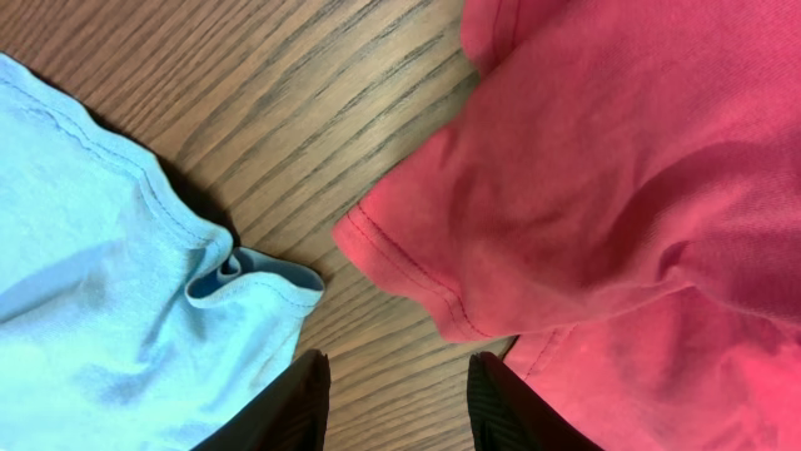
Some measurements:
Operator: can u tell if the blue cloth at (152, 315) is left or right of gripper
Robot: Left.
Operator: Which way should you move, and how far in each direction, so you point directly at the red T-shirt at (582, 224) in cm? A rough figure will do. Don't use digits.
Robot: Right by six centimetres, then up by one centimetre.
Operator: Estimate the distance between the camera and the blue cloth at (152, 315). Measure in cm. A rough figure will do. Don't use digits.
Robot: Nineteen centimetres.
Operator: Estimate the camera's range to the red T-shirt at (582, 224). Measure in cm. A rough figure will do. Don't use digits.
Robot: Fourteen centimetres.
